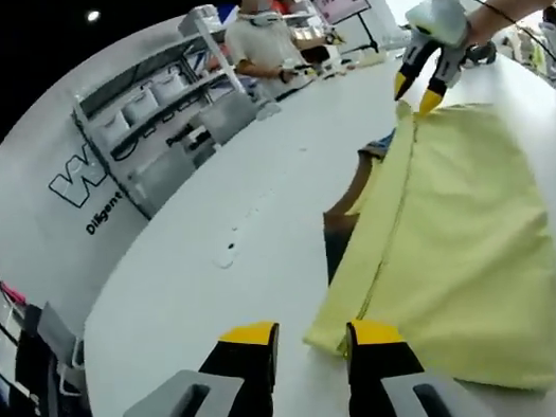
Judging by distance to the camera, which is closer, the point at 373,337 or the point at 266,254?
the point at 373,337

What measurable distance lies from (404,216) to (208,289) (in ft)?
0.77

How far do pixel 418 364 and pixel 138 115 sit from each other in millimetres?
2177

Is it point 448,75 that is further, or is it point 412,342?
point 448,75

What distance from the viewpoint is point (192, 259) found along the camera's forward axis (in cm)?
33.6

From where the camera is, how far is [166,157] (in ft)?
5.30

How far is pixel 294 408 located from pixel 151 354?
0.23m

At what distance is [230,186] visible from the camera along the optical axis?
47.8cm

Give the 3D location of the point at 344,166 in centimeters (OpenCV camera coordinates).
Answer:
(9.1, -5.9, 29.7)

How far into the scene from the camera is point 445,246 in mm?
131

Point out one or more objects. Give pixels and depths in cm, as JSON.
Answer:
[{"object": "white table", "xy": [195, 288], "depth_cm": 27.5}, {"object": "person", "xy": [264, 44], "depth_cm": 110.2}, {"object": "garment", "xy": [460, 246], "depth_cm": 12.3}]

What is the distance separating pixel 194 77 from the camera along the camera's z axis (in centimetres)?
244.7

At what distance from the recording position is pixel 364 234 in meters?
0.18

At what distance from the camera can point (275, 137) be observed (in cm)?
59.2

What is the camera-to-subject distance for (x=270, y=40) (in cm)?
109.4

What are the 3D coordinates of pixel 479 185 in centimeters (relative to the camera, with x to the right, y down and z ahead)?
(18.3, -2.6, 14.5)

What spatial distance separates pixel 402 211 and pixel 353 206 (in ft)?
0.17

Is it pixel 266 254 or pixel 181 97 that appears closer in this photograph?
pixel 266 254
